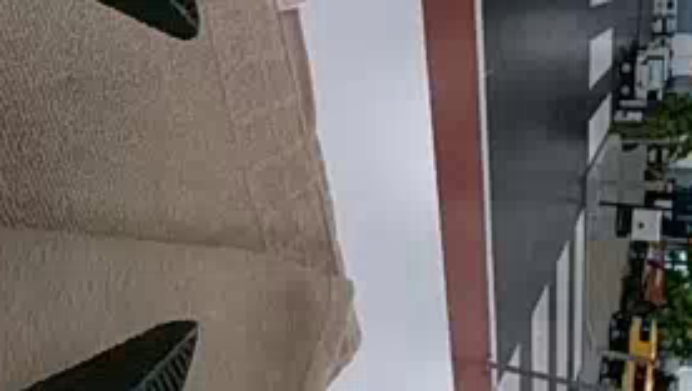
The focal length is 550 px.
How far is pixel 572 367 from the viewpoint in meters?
6.321

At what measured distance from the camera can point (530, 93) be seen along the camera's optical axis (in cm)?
389.0

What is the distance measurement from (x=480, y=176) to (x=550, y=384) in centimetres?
321.7

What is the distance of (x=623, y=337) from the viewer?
8651mm

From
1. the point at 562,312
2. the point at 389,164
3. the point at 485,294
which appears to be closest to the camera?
the point at 389,164

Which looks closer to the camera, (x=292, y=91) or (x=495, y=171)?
(x=292, y=91)

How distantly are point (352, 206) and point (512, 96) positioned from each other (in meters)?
3.346

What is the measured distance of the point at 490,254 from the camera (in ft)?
10.927

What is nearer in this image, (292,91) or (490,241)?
(292,91)

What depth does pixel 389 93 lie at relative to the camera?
47.2 cm

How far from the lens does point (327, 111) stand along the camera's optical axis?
0.404m

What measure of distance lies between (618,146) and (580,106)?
8.699 feet

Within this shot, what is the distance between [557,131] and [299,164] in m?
4.858

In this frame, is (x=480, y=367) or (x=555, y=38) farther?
(x=555, y=38)

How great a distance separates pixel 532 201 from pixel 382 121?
397.5cm

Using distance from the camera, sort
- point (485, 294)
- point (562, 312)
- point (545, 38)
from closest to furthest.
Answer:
point (485, 294) < point (545, 38) < point (562, 312)

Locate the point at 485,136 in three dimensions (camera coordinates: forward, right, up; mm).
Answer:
(3073, 813, 344)

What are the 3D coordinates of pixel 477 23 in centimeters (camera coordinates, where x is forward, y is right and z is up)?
(285.2, 71.8, 93.4)

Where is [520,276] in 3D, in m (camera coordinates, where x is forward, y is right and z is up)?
(4.016, 1.331, -0.619)

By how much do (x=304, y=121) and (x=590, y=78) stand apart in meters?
6.635

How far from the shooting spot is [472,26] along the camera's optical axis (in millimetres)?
2786

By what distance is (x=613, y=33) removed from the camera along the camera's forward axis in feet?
24.355

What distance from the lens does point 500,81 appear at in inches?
127.77
